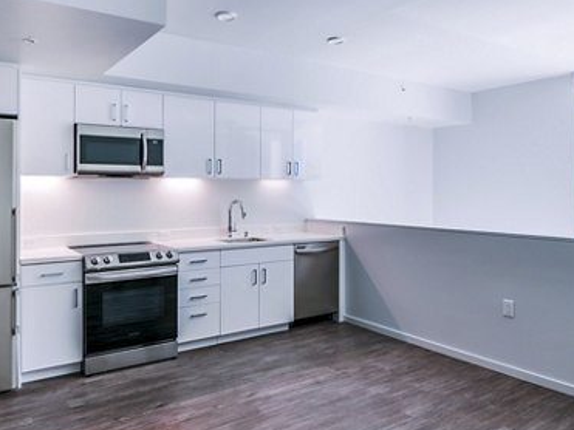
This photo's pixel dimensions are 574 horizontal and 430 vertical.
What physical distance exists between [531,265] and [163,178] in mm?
3194

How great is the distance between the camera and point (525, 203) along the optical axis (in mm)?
6009

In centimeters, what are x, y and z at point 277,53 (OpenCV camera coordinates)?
(-10, -155, 454)

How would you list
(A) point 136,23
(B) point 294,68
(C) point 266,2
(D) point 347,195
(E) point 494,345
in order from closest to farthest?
(A) point 136,23, (C) point 266,2, (E) point 494,345, (B) point 294,68, (D) point 347,195

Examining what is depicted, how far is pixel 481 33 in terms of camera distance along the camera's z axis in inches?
160

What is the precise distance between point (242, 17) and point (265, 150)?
162cm

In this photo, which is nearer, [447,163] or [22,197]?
[22,197]

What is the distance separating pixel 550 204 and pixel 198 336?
4.25m

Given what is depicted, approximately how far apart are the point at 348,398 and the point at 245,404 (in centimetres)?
71

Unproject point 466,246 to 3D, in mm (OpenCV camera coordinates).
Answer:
(1467, 259, 4129)

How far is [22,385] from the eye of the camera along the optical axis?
3.32 meters

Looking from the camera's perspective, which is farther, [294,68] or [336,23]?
[294,68]

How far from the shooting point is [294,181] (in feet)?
18.5

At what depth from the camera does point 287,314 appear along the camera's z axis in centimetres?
481

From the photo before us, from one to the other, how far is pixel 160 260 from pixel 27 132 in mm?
1452

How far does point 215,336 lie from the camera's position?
4.33 metres

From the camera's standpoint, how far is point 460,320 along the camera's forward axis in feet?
13.7

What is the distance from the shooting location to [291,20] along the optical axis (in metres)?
3.62

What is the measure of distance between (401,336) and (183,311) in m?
2.06

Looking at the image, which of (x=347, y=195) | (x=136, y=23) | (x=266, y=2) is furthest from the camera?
(x=347, y=195)

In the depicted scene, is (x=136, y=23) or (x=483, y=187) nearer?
(x=136, y=23)

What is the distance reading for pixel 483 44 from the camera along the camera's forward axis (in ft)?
14.3

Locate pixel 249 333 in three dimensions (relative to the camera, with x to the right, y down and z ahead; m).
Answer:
(-0.37, 1.14, 4.62)
